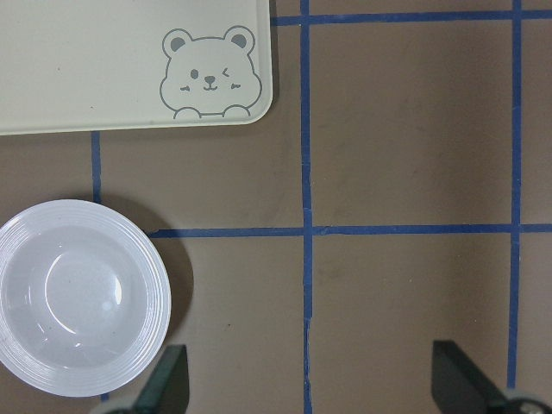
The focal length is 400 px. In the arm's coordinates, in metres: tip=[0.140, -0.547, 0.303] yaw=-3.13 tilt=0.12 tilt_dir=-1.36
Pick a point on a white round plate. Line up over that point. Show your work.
White round plate: at (84, 291)
Spot straight below the gripper: (296, 258)
Offset right in the image ≈ -0.248 m
Offset up in the image ≈ -0.032 m
Image right, in the arm's axes = (cos(yaw), sin(yaw)) = (cos(-3.13), sin(-3.13)) = (-1.000, -0.012)
Image up, in the arm's axes = (-sin(yaw), cos(yaw)) = (0.012, -1.000)
Move = offset right · image right + offset up · image up = -0.248 · (-1.000, -0.012) + (-0.032) · (0.012, -1.000) = (0.248, 0.035) m
Target = tip + move = (0.140, -0.547) + (0.248, 0.035) = (0.388, -0.512) m
Distance to move = √(0.248² + 0.035²) = 0.250 m
Lined up before the move (within 0.02 m)? 0.250 ≥ 0.02, so no
